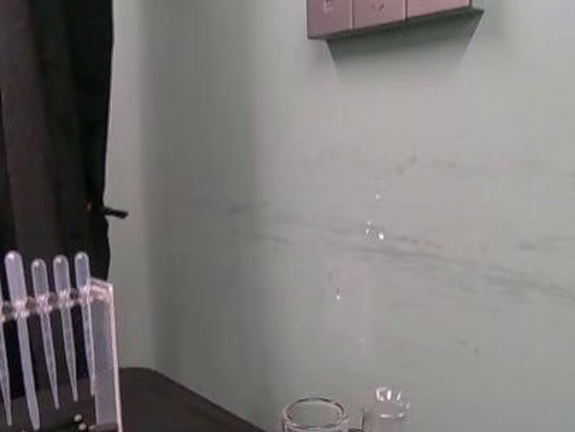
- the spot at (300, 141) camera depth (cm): 96
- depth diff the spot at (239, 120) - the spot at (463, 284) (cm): 31
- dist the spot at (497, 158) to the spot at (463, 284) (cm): 17
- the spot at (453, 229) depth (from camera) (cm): 76
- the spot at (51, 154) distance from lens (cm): 89
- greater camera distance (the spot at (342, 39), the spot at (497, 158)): spot at (342, 39)
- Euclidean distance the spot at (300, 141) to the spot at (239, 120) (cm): 17
